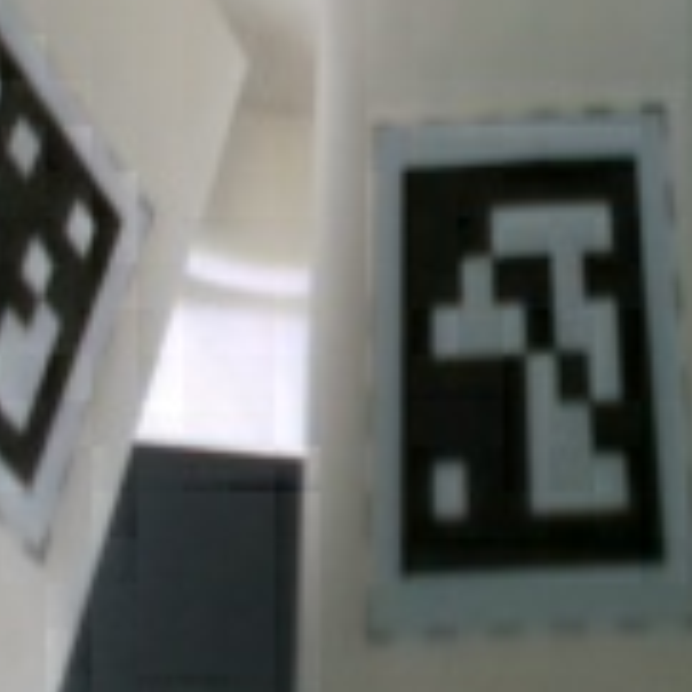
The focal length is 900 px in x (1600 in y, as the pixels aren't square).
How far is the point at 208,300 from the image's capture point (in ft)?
0.460

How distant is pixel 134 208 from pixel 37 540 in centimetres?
2.3

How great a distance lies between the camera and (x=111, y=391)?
100 mm

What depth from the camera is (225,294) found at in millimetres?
140

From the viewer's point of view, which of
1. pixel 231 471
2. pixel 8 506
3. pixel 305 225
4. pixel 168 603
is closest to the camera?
pixel 8 506

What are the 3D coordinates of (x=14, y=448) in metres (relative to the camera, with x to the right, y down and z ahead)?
(-0.031, 0.005, 0.092)

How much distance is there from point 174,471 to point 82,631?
51 mm

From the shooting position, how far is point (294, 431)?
0.149 meters

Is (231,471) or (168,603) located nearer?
(231,471)

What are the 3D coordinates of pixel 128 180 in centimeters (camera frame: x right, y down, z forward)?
(-2.4, -1.0, 10.4)

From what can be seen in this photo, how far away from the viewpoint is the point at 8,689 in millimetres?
90

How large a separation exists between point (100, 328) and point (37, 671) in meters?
0.020

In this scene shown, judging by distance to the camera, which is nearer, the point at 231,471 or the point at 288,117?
the point at 288,117

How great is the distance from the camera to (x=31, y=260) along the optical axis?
0.312 feet

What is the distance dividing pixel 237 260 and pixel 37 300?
4.2 cm

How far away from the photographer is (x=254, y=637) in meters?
0.240

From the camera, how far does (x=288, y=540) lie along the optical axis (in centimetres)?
22.0

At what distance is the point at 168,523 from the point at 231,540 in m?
0.015

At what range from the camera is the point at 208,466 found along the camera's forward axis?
0.210m

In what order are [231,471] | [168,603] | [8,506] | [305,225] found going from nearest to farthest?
1. [8,506]
2. [305,225]
3. [231,471]
4. [168,603]

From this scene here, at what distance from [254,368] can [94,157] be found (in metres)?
0.048

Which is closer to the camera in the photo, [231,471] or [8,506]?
[8,506]

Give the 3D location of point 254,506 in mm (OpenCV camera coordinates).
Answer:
(-21, 21, 215)
